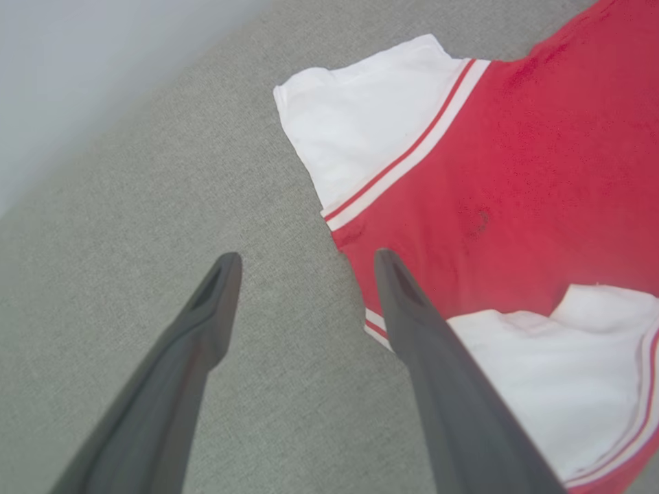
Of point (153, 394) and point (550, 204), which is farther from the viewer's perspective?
point (550, 204)

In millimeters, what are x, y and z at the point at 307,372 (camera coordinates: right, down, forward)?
(-14, 85, 229)

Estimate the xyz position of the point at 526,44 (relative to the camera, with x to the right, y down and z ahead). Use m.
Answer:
(0.154, -0.159, 0.254)

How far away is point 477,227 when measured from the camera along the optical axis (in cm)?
22.6

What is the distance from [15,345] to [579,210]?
1.537 ft

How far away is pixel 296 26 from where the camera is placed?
1.028ft

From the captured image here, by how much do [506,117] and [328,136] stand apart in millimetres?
132

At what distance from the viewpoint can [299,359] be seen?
0.232 meters

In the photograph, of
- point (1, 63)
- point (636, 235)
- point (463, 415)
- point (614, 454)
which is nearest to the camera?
point (463, 415)

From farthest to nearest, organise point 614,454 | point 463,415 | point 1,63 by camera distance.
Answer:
point 1,63 → point 614,454 → point 463,415

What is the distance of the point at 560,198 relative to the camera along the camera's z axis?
222 mm

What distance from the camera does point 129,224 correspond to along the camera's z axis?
0.292m

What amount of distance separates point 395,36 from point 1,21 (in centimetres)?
42.8

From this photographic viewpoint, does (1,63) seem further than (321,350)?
Yes

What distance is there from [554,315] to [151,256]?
0.295m

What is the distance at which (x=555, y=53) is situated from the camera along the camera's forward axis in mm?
244

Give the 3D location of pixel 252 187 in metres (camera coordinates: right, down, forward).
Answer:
(-0.062, -0.049, 0.271)

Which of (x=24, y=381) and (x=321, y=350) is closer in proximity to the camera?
(x=321, y=350)

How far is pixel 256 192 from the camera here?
26.9 cm

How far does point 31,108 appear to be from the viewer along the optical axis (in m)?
0.426

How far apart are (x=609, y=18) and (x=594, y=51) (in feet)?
0.116

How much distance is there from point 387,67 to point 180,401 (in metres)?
0.275

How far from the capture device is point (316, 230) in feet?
0.823
